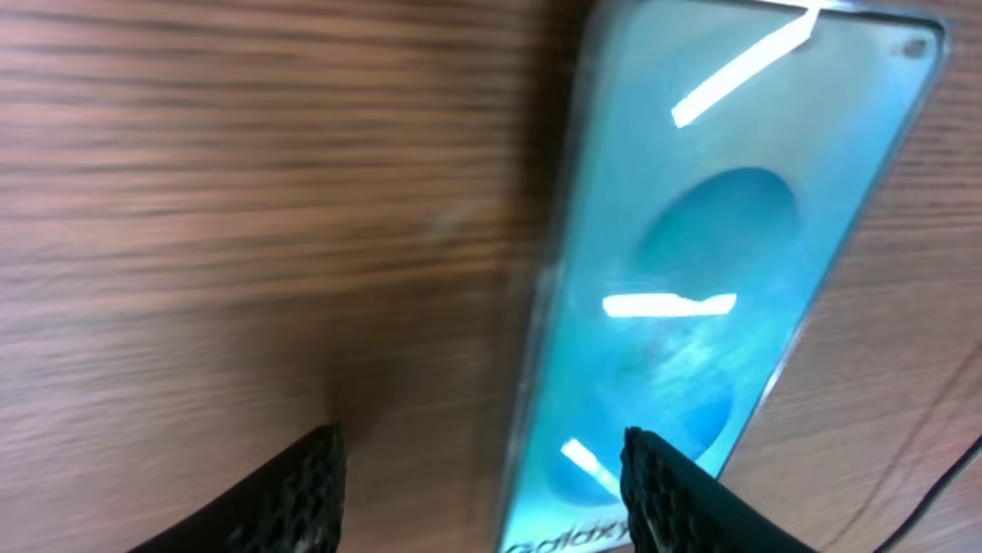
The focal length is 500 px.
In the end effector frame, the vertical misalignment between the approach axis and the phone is 2.5 in up.
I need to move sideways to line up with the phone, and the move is 1.7 in to the right.
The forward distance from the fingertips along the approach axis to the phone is 0.5 in.
